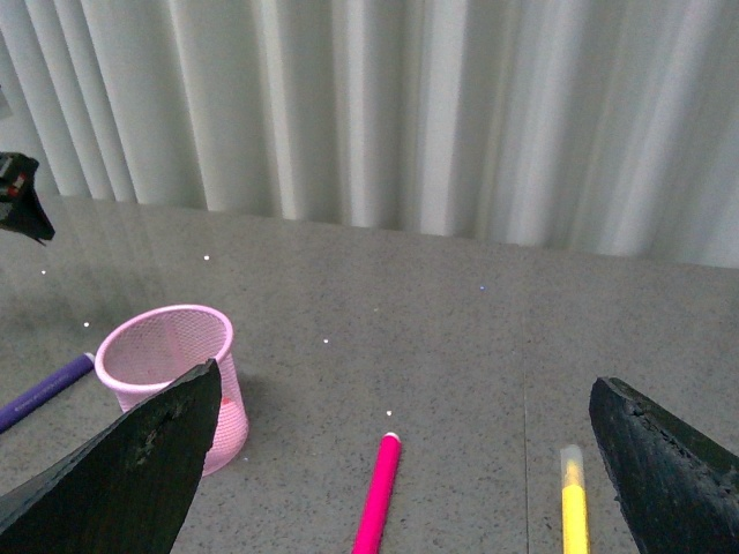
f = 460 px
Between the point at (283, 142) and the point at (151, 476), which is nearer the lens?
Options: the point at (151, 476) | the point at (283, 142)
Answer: the point at (151, 476)
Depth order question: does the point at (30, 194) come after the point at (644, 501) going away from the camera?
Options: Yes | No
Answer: Yes
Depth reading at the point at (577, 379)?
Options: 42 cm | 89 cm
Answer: 42 cm
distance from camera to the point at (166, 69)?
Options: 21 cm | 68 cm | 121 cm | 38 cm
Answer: 68 cm
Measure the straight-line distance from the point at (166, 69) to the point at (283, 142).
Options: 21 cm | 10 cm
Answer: 21 cm
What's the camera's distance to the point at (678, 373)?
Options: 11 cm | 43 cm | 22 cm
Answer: 43 cm
